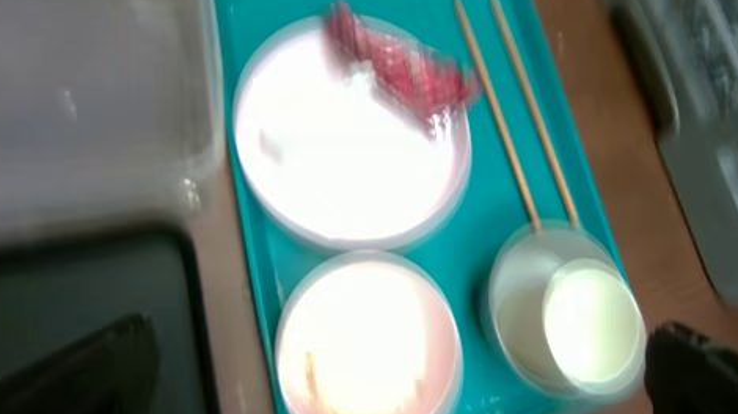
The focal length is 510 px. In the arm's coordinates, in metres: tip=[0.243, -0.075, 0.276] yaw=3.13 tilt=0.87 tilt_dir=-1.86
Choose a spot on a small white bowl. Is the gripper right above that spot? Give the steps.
Small white bowl: at (366, 345)
Spot straight below the gripper: (275, 351)
Gap right in the picture ≈ 0.063 m
Gap up in the picture ≈ 0.005 m
Picture right, in the arm's axes = (cos(yaw), sin(yaw)) = (cos(3.13), sin(3.13)) = (-1.000, 0.012)
Picture up, in the arm's axes = (-sin(yaw), cos(yaw)) = (-0.012, -1.000)
Move = gap right × picture right + gap up × picture up = 0.063 × (-1.000, 0.012) + 0.005 × (-0.012, -1.000) = (-0.063, -0.004) m
Target = tip + move = (0.243, -0.075) + (-0.063, -0.004) = (0.180, -0.079) m
Length of the move = √((-0.063)² + (-0.004)²) = 0.063 m
Lined up (within 0.02 m)? 0.063 ≥ 0.02, so no
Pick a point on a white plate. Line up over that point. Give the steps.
White plate: at (357, 177)
Spot straight below the gripper: (275, 351)
Gap right in the picture ≈ 0.052 m
Gap up in the picture ≈ 0.129 m
Picture right, in the arm's axes = (cos(yaw), sin(yaw)) = (cos(3.13), sin(3.13)) = (-1.000, 0.012)
Picture up, in the arm's axes = (-sin(yaw), cos(yaw)) = (-0.012, -1.000)
Move = gap right × picture right + gap up × picture up = 0.052 × (-1.000, 0.012) + 0.129 × (-0.012, -1.000) = (-0.054, -0.128) m
Target = tip + move = (0.243, -0.075) + (-0.054, -0.128) = (0.189, -0.203) m
Length of the move = √((-0.054)² + (-0.128)²) = 0.139 m
Lined up to begin with (within 0.02 m)? 0.139 ≥ 0.02, so no
